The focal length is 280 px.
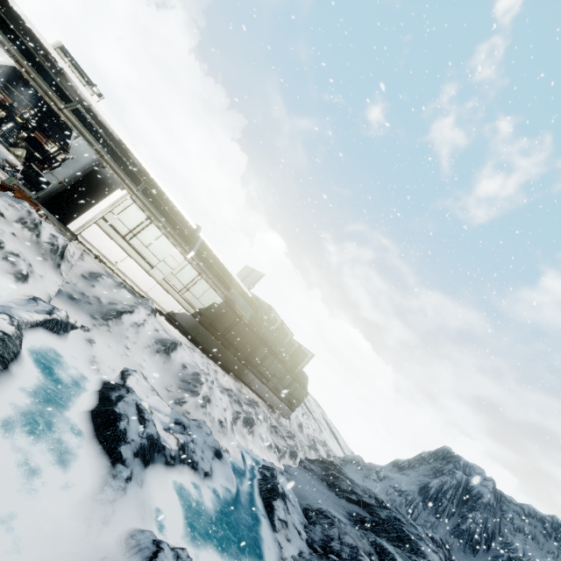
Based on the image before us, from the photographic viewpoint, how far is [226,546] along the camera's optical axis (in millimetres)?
6070

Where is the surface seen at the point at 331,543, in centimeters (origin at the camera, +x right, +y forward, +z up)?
(164, 896, -839)

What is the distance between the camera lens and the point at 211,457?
8188 millimetres

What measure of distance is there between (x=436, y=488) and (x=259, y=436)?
2377 centimetres

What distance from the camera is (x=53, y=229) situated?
916 centimetres

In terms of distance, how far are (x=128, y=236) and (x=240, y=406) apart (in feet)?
30.3

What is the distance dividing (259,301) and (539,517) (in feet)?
108

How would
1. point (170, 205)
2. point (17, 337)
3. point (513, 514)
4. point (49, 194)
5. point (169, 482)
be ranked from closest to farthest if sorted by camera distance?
point (17, 337)
point (169, 482)
point (49, 194)
point (170, 205)
point (513, 514)

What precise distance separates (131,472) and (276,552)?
481 cm

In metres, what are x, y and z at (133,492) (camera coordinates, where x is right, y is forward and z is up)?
(-2.46, 4.70, -3.55)

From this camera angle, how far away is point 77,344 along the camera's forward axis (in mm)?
7113

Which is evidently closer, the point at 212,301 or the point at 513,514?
the point at 212,301

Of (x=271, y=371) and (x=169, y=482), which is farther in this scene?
(x=271, y=371)

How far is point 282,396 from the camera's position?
66.4 ft

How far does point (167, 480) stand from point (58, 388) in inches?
115

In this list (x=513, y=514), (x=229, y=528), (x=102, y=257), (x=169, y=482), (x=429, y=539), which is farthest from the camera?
(x=513, y=514)

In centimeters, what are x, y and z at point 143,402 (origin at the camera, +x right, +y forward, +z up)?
(-325, 664, -289)

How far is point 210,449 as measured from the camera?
8414 millimetres

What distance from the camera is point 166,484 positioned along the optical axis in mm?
5715

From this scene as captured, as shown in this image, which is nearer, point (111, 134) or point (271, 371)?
point (111, 134)

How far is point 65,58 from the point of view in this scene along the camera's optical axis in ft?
45.5

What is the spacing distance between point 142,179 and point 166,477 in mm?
12950

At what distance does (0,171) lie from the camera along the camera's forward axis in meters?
9.14
